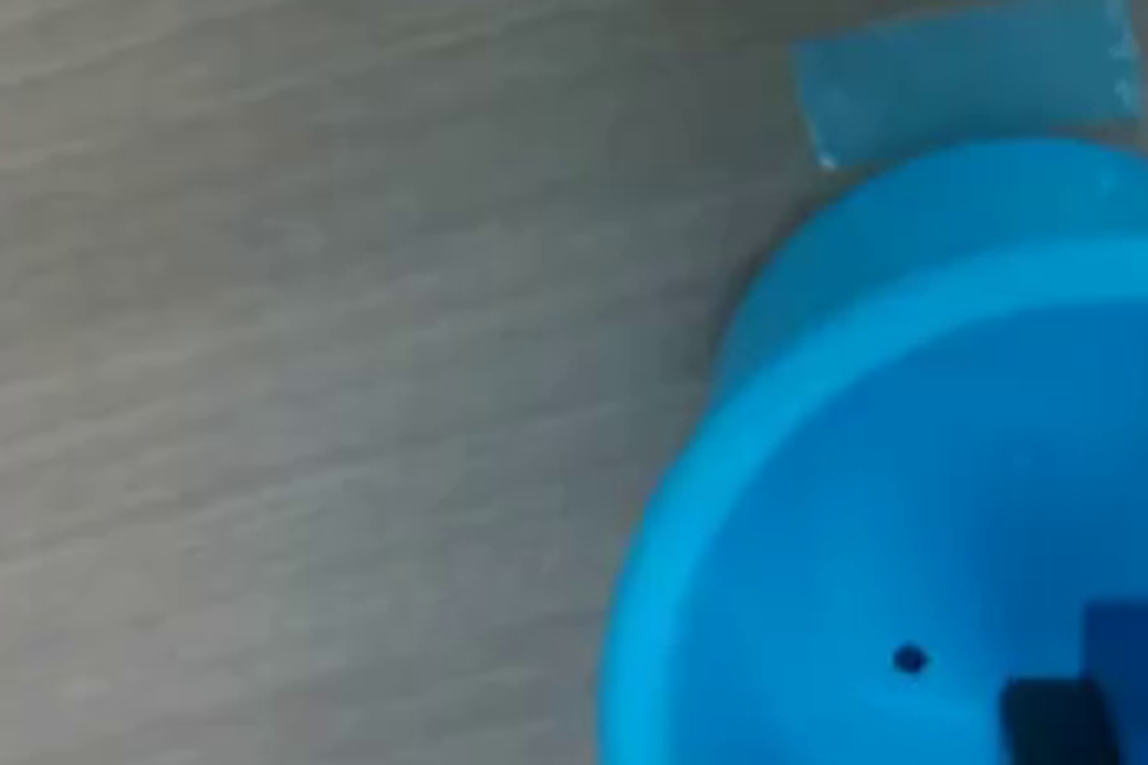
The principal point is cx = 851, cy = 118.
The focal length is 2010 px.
> How many mm is the light blue tape strip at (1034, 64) from the camera along each axis? The axes are x right, y forward, z up; give signed x, y, z.
24, 261, 7
